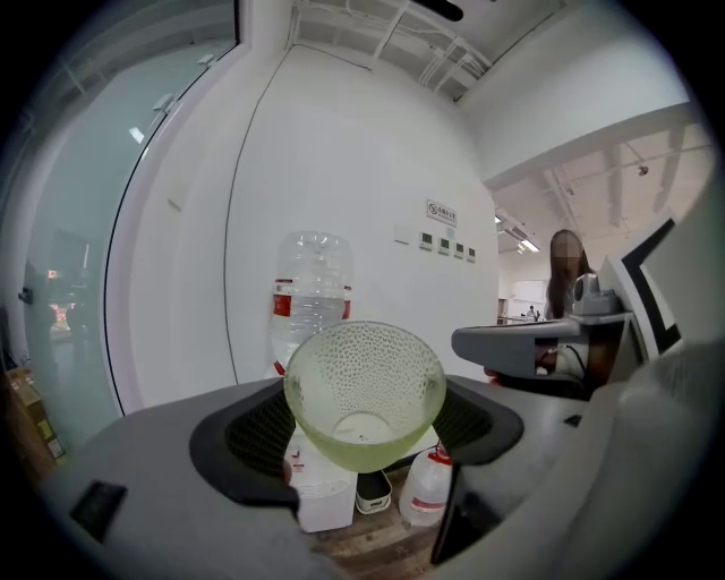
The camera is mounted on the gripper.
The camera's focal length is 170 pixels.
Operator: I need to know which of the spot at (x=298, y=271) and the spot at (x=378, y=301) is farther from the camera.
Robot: spot at (x=378, y=301)
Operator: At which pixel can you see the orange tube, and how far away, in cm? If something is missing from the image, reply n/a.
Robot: n/a
